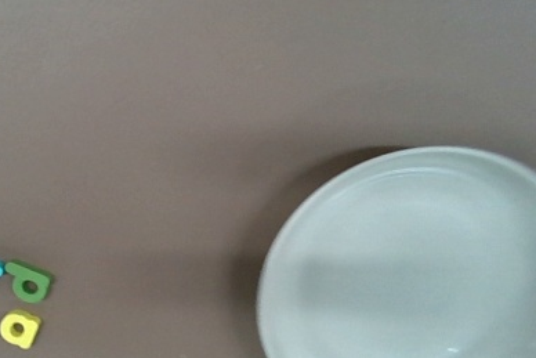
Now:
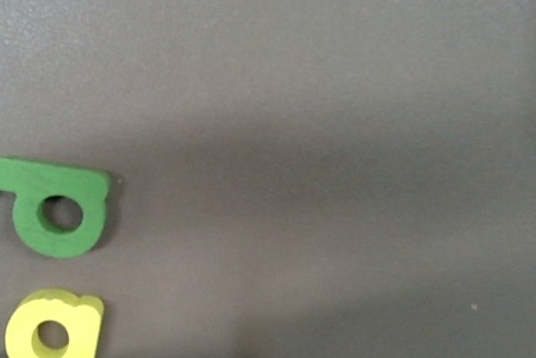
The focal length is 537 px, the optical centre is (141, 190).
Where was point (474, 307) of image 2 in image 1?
[183, 355]
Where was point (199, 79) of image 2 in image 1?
[91, 250]
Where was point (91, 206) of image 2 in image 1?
[41, 287]
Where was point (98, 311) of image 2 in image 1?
[37, 323]
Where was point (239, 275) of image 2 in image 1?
[94, 322]
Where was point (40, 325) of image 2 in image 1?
[14, 324]
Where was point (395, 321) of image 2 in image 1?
[152, 353]
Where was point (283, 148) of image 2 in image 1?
[118, 281]
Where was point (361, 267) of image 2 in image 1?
[141, 330]
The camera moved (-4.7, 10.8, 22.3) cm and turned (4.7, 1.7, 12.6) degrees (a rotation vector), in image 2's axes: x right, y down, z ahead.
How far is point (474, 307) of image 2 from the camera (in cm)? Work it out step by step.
Same point in image 1: (183, 355)
Lens distortion: small
With the camera's turn undone = (183, 355) rotated by (-4.7, -1.7, -12.6) degrees = (209, 392)
Disparity in x = 209 - 474 = -265 px
Pixels from centre = 209 - 141 = 68 px
Depth = (focal length * move right - pixels from centre * move ahead) / disparity = (537 * (-4.7) - 68 * 22.3) / (-265) = (-2523.9 - 1516.4) / (-265) = -4040.3 / (-265) = 15.2 cm
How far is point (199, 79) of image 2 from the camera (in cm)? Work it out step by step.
Same point in image 1: (91, 250)
Lens distortion: small
With the camera's turn undone = (91, 250) rotated by (-4.7, -1.7, -12.6) degrees = (94, 306)
Disparity in y = 306 - 79 = 227 px
Pixels from centre = 306 - 190 = 116 px
Depth = (focal length * move down - pixels from centre * move ahead) / disparity = (537 * 10.8 - 116 * 22.3) / 227 = (5799.6 - 2586.8) / 227 = 3212.8 / 227 = 14.2 cm
